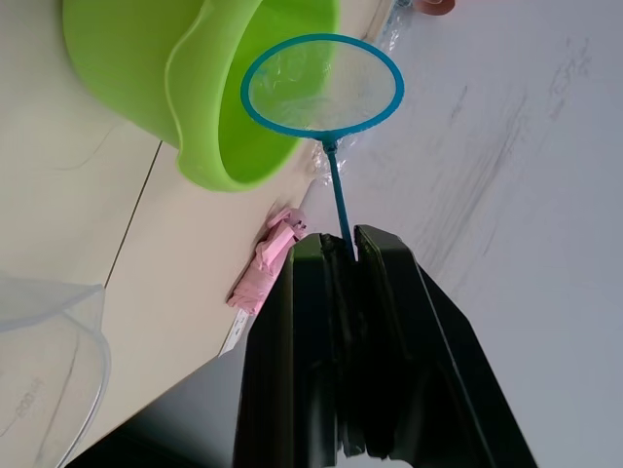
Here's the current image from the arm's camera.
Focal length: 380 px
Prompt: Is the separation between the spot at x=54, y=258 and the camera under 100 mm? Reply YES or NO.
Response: NO

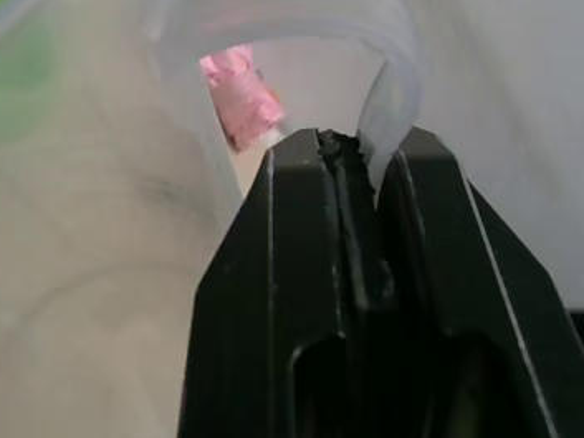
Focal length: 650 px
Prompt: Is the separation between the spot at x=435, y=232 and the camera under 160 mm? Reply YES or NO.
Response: YES

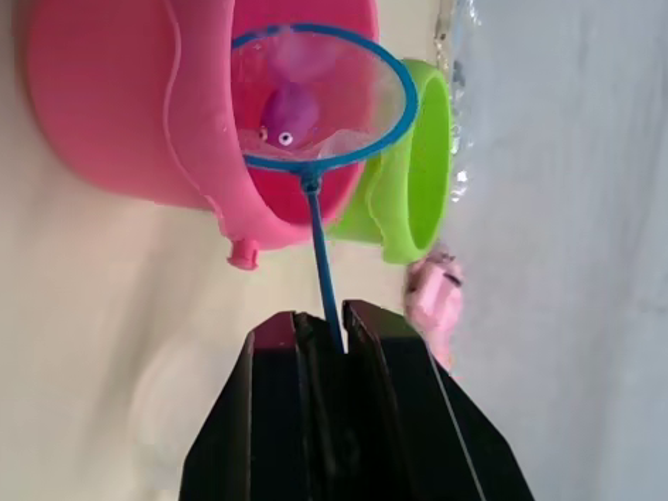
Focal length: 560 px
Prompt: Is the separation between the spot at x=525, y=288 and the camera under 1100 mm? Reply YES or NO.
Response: YES

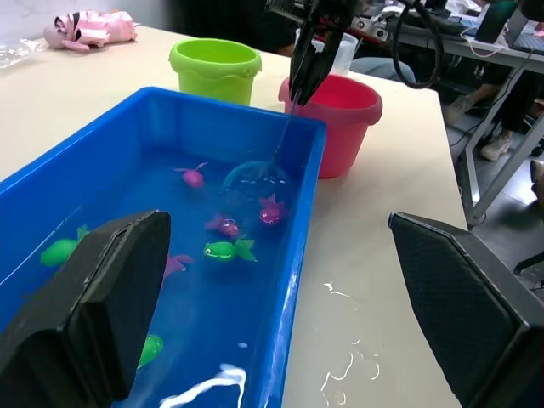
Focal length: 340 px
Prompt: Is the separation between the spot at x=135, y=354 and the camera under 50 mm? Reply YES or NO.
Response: NO

